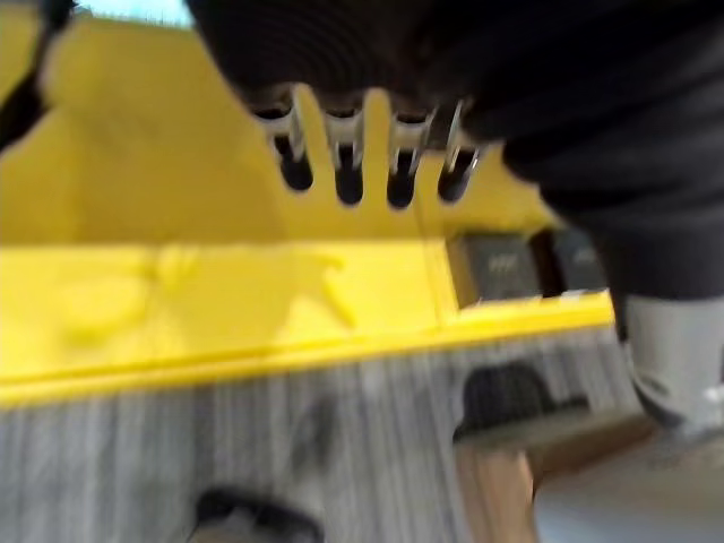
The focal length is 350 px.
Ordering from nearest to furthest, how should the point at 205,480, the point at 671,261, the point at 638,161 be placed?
the point at 638,161 < the point at 671,261 < the point at 205,480

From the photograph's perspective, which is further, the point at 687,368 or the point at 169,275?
the point at 169,275

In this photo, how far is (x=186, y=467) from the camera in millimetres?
488

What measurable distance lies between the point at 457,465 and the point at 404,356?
196 mm

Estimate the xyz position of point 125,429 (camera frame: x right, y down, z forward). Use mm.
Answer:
(-343, 188, 484)

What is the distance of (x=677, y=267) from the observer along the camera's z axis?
15.0 centimetres

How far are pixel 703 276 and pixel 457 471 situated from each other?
0.53 m

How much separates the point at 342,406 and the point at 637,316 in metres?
0.46

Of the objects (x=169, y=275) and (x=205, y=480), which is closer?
(x=169, y=275)

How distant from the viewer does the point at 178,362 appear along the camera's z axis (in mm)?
345

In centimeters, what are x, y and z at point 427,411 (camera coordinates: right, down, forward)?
(9.6, 20.2, 60.1)

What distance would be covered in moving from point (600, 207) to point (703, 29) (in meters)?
0.06

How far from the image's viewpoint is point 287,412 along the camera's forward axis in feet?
1.79

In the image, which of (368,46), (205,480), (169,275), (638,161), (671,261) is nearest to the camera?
(368,46)

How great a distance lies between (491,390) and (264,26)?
2.171ft

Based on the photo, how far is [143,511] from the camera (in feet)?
1.51

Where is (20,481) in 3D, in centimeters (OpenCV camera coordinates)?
(-44.9, 24.0, 43.4)

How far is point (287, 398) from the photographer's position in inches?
21.69

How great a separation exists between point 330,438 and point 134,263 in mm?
368

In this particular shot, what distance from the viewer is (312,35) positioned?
0.230ft

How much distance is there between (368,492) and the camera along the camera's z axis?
1.762 ft

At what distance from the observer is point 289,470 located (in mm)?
520
